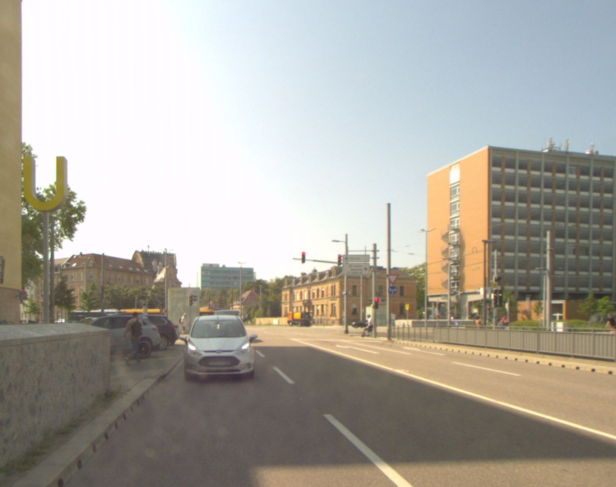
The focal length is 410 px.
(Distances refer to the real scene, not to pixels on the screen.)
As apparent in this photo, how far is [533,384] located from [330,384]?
4.89 metres

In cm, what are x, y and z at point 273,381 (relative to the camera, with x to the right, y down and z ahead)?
(-91, 341, 990)

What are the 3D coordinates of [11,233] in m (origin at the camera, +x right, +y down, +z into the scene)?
(-18.58, -0.91, 22.98)

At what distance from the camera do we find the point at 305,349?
19.0m

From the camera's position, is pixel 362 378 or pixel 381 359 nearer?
pixel 362 378

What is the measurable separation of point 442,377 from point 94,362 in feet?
29.6

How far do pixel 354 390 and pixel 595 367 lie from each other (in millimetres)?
8776

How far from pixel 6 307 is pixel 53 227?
48.2 ft

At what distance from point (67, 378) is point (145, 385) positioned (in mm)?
4012

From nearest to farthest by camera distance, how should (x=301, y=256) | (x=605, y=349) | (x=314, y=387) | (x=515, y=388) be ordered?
1. (x=314, y=387)
2. (x=515, y=388)
3. (x=605, y=349)
4. (x=301, y=256)

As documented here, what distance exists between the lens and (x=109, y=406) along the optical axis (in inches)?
240

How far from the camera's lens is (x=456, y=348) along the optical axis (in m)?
20.7

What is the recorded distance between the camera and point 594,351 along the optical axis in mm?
14120

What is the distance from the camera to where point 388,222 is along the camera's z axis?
97.6 ft

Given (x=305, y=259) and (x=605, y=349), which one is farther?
(x=305, y=259)

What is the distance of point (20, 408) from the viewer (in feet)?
11.2

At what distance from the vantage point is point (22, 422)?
11.3ft

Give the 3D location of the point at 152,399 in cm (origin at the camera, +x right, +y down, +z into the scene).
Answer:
(-313, 307, 740)

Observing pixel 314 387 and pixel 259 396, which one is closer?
pixel 259 396

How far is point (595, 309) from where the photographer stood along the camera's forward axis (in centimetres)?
7526

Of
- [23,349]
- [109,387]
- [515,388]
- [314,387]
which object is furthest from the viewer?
[515,388]

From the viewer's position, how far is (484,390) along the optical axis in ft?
31.0

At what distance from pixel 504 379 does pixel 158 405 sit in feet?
29.4
